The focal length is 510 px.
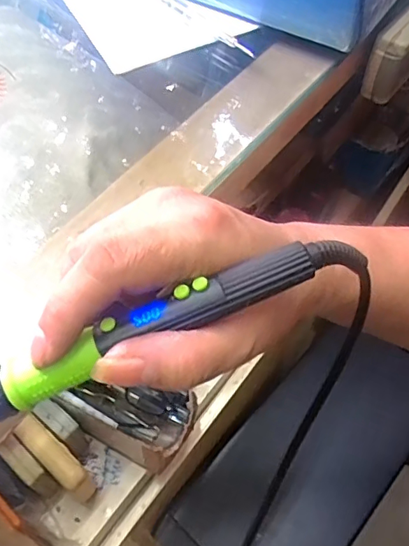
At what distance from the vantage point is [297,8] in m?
0.361

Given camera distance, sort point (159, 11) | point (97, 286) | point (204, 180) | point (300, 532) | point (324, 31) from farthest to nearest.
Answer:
point (300, 532)
point (159, 11)
point (324, 31)
point (204, 180)
point (97, 286)

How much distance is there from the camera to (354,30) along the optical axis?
0.349 meters

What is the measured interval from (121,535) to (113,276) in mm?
465

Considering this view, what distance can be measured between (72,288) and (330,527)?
560 millimetres

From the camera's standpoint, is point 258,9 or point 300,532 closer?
point 258,9

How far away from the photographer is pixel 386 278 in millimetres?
286

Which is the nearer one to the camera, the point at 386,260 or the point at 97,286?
the point at 97,286

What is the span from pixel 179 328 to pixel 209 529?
509 mm

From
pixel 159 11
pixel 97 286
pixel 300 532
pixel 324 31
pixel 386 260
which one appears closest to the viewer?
pixel 97 286

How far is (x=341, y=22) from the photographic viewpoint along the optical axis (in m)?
0.349

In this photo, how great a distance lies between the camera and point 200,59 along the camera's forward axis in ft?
1.344

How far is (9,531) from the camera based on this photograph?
1.555ft

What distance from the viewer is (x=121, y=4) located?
479 millimetres

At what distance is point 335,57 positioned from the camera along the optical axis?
377 mm

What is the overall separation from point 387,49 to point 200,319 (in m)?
0.324

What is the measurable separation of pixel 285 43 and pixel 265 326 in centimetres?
27.0

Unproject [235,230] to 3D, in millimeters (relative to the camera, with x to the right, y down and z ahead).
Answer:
(13, -18, 215)

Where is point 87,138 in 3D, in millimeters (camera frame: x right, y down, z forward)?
(-115, -132, 492)

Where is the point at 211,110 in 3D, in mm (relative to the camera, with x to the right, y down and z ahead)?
(5, -115, 352)

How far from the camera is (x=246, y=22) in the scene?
409 millimetres

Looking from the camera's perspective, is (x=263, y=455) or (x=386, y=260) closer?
(x=386, y=260)
